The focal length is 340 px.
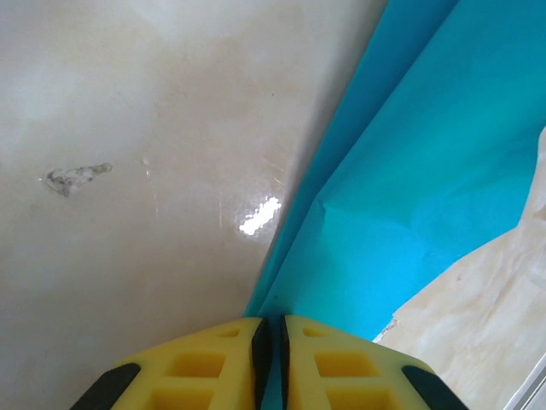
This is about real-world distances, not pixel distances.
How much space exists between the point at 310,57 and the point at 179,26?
31 millimetres

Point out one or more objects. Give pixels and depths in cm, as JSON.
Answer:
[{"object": "paper", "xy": [410, 171], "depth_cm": 9.0}]

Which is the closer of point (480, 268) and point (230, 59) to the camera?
point (230, 59)

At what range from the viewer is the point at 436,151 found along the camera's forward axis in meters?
0.09

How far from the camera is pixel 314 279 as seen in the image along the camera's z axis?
0.298ft

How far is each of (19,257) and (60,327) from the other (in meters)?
0.02

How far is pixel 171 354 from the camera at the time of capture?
68 millimetres

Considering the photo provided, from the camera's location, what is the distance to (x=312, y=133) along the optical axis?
0.09m

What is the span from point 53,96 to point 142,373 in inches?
2.11

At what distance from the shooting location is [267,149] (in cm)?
8.2

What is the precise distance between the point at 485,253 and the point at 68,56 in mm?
143

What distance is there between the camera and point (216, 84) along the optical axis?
73 millimetres

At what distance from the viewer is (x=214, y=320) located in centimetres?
8.6

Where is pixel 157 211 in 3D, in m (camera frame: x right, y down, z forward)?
(-0.024, 0.001, 0.074)

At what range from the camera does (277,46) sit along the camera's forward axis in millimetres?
77

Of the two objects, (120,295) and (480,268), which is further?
(480,268)

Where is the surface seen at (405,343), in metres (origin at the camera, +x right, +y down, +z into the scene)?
(0.049, 0.048, 0.118)
